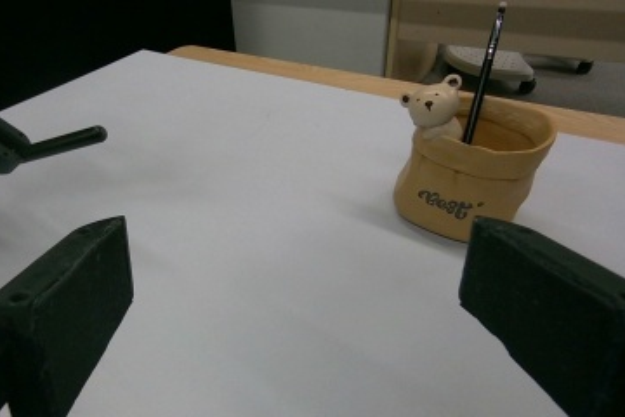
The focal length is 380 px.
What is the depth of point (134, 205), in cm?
33.2
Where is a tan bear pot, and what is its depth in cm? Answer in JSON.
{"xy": [466, 181], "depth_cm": 22.8}
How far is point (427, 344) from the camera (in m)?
0.208
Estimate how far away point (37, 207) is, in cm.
34.6
